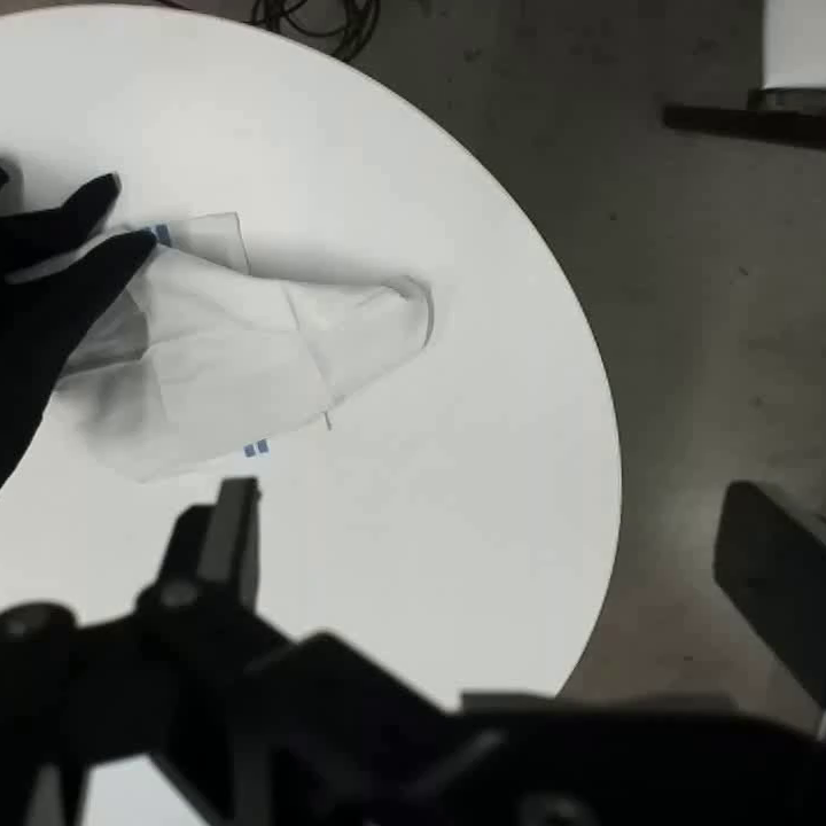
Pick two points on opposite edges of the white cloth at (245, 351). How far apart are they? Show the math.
Actual span ~ 21.5 cm
Edge pixels: (164, 226), (295, 428)
Span in the image = sqrt((295 - 164)**2 + (428 - 226)**2) = 241 px
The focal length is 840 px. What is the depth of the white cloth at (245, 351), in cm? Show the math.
Distance from the camera = focal length * actual span / span in the image = 840 * 21.5 / 241 = 74.9 cm
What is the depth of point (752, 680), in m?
1.660
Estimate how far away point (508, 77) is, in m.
1.318
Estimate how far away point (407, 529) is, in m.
0.825
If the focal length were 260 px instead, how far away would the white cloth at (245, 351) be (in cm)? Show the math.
Distance from the camera = focal length * actual span / span in the image = 260 * 21.5 / 241 = 23.2 cm
